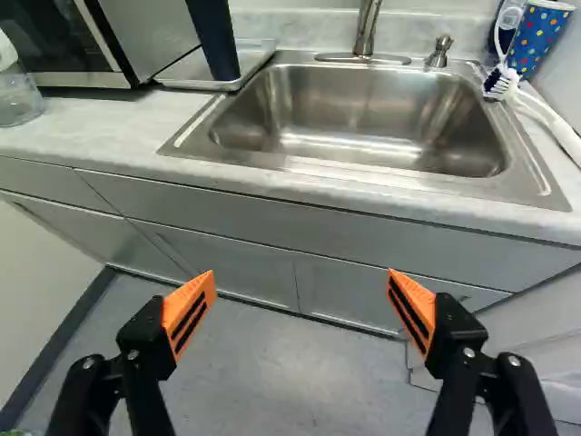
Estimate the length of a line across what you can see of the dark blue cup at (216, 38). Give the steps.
Real span ≈ 7.2 cm
Endpoints: (201, 42), (233, 35)
Apparent span = √((233 - 201)² + (42 - 35)²) = 33 px
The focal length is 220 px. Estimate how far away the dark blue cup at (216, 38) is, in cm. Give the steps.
Depth = focal length · real span / apparent span = 220 · 7.2 / 33 = 48.0 cm
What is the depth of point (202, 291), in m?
0.160
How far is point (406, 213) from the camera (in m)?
0.311
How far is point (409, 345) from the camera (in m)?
0.933
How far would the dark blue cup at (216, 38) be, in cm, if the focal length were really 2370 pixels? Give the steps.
Depth = focal length · real span / apparent span = 2370 · 7.2 / 33 = 517.1 cm
